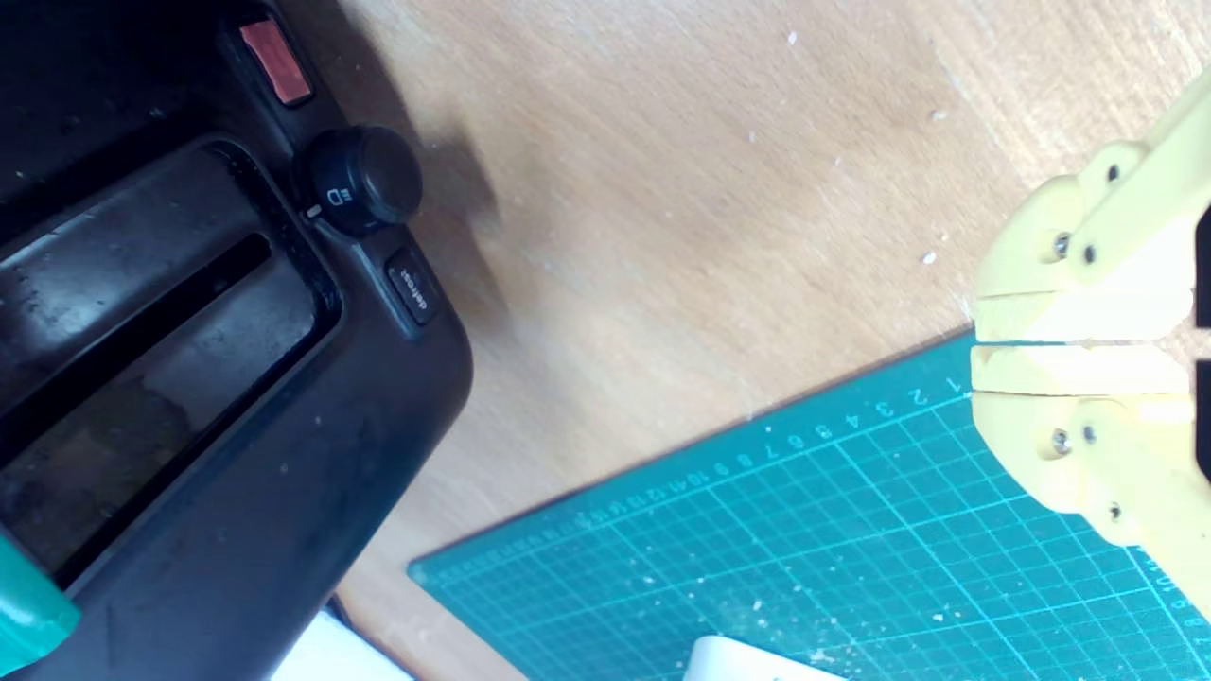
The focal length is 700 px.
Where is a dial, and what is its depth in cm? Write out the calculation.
Position in the image: (359, 179)
Edges: (311, 193), (416, 164)
Size in pixels = sqrt((416 - 311)^2 + (193 - 164)^2) = 109 px
Real size ≈ 3.7 cm
Distance from the camera = focal length * real size / size in pixels = 700 * 3.7 / 109 = 23.8 cm
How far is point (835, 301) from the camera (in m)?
0.273
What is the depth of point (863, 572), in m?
0.354
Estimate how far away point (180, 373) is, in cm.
19.1
